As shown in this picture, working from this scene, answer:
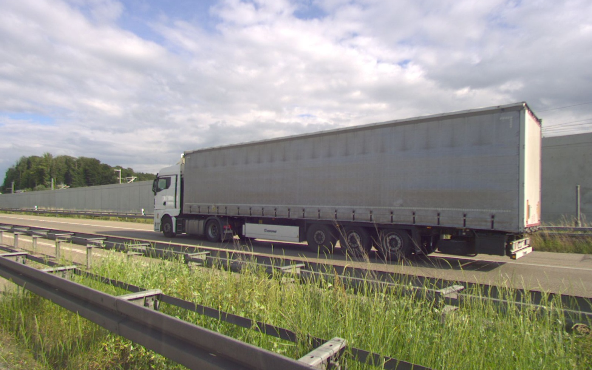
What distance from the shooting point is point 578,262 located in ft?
37.3

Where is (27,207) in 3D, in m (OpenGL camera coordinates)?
(-49.29, -3.93, -67.21)

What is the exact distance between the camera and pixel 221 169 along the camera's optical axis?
1563 cm

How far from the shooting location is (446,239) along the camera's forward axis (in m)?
11.4

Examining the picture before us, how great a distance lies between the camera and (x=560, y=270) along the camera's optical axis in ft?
31.3

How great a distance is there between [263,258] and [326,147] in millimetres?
4061

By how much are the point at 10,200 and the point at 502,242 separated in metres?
86.9

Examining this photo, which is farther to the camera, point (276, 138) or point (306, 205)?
point (276, 138)

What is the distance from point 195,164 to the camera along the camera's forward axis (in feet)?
56.5

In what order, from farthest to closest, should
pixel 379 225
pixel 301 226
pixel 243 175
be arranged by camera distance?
pixel 243 175 > pixel 301 226 > pixel 379 225

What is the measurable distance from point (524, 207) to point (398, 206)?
3.03 m

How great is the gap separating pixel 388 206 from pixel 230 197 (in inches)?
268

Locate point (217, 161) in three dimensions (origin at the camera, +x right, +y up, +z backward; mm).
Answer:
(-3323, 978, -15846)

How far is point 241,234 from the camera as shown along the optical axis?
48.5 feet

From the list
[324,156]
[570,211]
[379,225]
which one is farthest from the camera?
[324,156]

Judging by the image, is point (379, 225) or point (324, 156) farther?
point (324, 156)

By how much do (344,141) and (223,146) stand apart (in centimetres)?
588

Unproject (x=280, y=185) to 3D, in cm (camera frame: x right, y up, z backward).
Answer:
(-55, -2, -1344)

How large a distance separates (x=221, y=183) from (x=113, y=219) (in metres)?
31.6

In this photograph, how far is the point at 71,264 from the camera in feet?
30.0

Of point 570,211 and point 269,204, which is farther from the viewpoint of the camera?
point 269,204

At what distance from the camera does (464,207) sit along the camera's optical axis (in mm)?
9630

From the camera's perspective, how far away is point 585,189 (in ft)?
26.7
